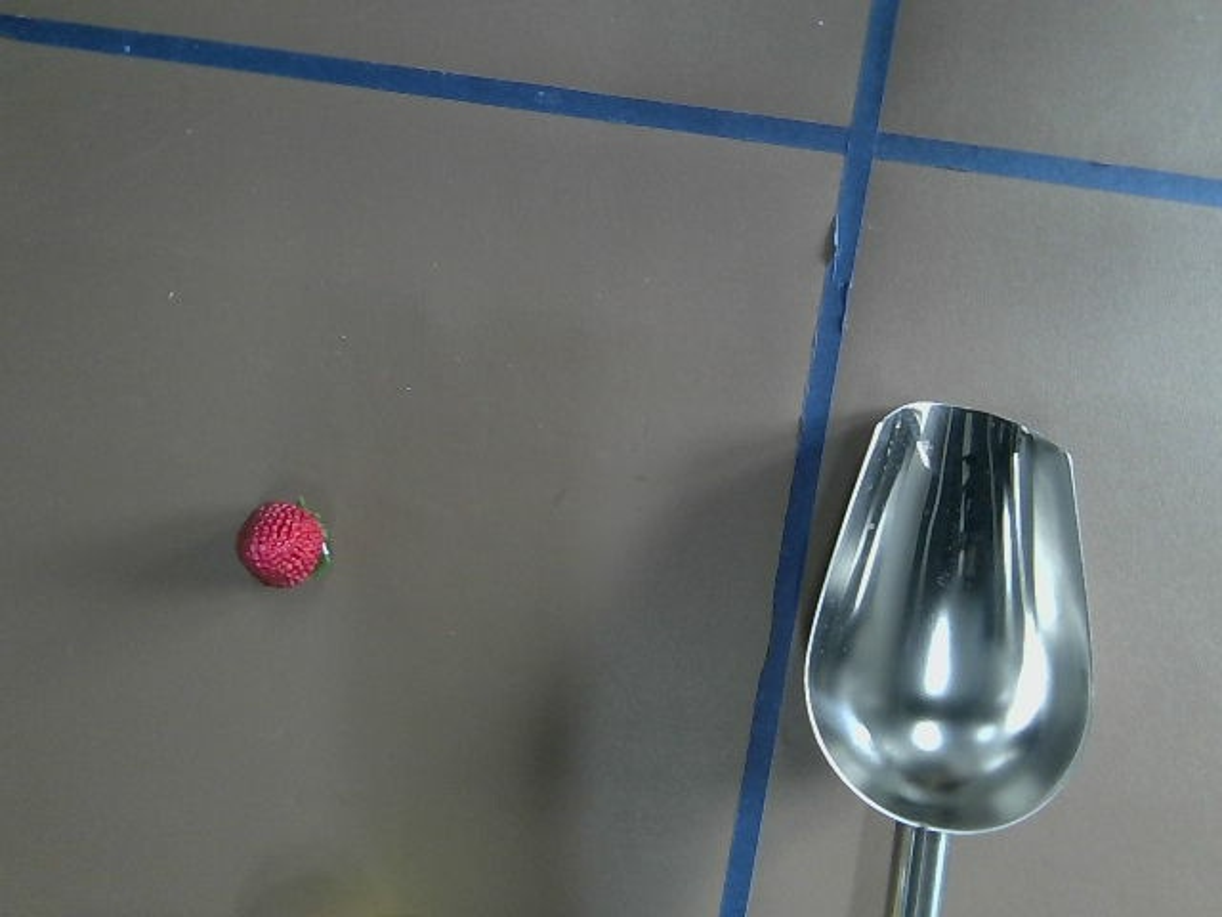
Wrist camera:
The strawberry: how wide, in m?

0.033 m

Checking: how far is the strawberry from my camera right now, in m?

0.325 m

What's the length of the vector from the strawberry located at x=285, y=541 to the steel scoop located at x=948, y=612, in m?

0.242 m

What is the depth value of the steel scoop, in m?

0.317 m

